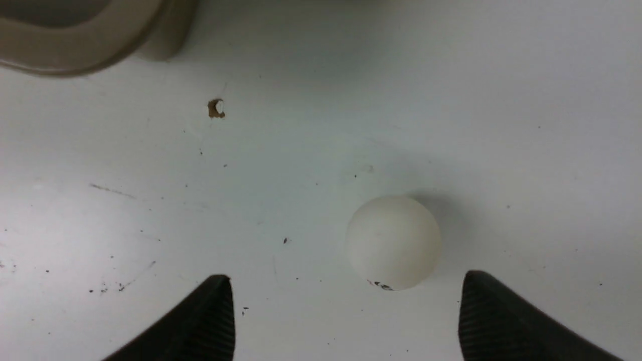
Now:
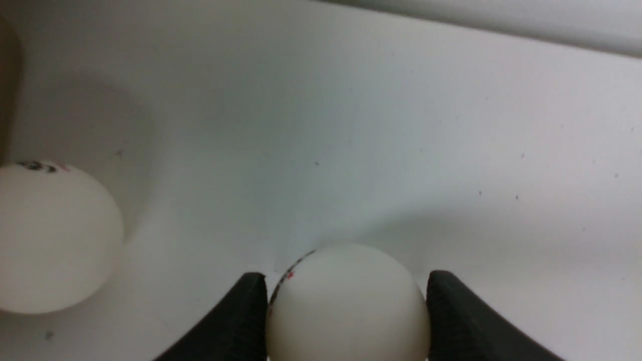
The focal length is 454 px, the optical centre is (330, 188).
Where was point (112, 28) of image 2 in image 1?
out of view
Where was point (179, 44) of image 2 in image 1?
out of view
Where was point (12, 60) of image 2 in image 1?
out of view
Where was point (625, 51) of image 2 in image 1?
out of view
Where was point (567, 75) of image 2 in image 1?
out of view
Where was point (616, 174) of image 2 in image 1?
out of view
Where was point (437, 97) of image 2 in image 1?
out of view
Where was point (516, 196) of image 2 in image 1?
out of view
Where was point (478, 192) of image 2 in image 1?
out of view
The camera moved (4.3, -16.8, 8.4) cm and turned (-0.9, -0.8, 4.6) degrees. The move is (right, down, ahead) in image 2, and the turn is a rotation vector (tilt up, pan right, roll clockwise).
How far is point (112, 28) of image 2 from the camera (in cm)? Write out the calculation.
Same point in image 1: out of view, so can't triangulate
Depth ≈ 14.5 cm
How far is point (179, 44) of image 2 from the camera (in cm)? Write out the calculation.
Same point in image 1: out of view, so can't triangulate
Depth ≈ 14.4 cm
